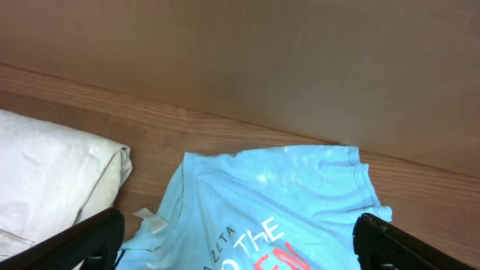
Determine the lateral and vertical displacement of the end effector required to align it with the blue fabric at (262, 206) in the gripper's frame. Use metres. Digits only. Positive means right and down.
[0.037, 0.212]
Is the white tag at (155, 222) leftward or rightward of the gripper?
left
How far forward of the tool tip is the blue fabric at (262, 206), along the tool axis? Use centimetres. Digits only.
24.2
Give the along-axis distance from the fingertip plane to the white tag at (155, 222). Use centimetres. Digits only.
20.5
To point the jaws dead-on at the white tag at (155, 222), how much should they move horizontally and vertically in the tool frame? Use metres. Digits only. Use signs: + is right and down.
[-0.131, 0.212]
